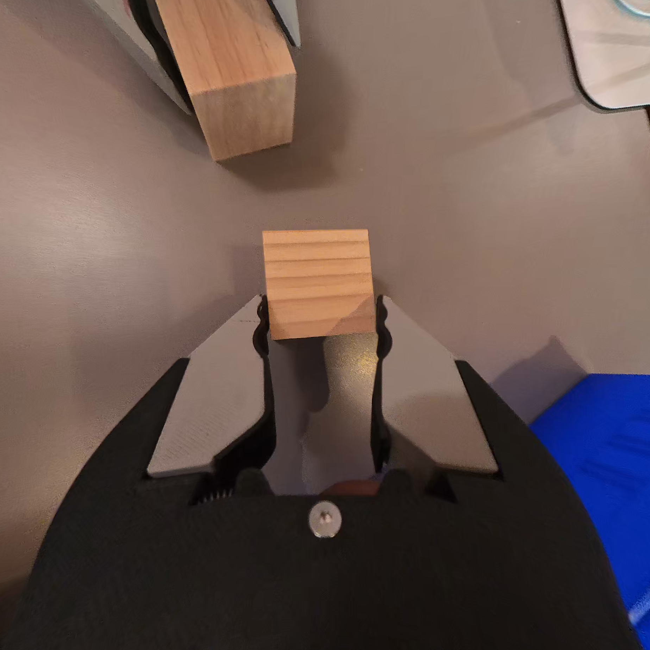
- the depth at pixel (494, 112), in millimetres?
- I'd say 215 millimetres.
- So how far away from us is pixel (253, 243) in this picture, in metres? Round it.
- I'd estimate 0.18 metres.
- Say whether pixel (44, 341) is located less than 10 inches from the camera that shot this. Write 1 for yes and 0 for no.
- 1
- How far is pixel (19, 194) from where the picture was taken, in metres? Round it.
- Looks like 0.15 metres.
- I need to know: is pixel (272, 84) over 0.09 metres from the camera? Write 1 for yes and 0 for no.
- 1
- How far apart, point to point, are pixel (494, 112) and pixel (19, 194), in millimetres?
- That's roughly 315 millimetres.
